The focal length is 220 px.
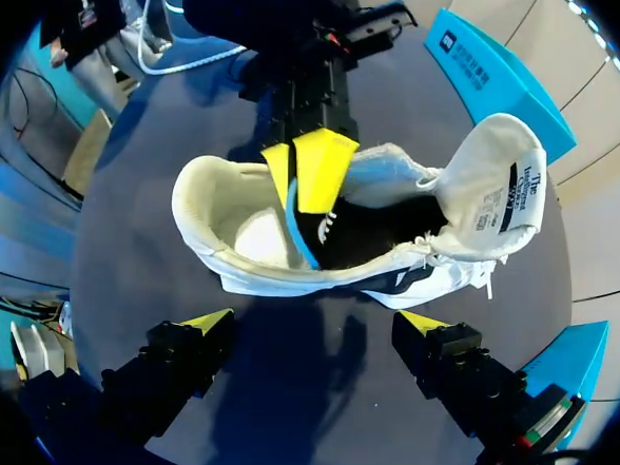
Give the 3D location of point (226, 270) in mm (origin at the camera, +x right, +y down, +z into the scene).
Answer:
(-44, 20, 110)

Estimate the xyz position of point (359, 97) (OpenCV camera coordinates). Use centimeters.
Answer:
(6.9, -19.4, 27.1)

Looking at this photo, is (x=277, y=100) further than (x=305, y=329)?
No

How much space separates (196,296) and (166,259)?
51mm

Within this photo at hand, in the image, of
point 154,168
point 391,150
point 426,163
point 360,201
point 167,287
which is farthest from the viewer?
point 426,163

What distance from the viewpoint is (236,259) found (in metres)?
0.107

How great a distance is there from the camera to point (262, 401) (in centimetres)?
16.2

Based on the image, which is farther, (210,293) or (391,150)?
(210,293)

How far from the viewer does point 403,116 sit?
0.269 m

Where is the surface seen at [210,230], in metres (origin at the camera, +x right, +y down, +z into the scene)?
(-0.049, -0.001, 0.101)

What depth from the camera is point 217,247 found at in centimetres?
10.1

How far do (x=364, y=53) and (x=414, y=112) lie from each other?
232mm

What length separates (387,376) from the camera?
176 mm

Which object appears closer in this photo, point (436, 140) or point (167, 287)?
point (167, 287)

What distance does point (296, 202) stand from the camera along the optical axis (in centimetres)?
10.9

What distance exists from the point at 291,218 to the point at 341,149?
0.041 m

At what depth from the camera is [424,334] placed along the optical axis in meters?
0.073

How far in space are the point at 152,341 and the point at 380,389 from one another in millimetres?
206

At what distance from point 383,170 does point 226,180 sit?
0.087 m

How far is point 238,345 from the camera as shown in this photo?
0.577ft

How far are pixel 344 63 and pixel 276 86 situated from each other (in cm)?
4.6

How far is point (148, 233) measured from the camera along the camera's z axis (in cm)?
19.4

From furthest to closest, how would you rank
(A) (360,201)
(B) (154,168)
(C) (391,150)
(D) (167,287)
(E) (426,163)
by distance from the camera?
(E) (426,163) → (B) (154,168) → (D) (167,287) → (A) (360,201) → (C) (391,150)
